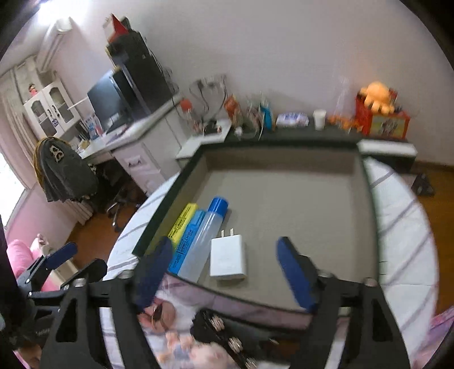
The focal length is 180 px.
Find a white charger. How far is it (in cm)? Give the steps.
Location: (227, 255)
Edge pixels: (210, 254), (245, 253)
Apparent size = √((245 − 210)² + (254 − 253)²) = 35 px
Actual size ≈ 4.1 cm
Depth = focal length × actual size / apparent size = 180 × 4.1 / 35 = 21.1 cm
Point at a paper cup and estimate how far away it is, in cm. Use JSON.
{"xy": [319, 114], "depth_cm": 79.5}
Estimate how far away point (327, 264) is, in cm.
16.5
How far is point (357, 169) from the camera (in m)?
0.20
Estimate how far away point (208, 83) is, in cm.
96.6
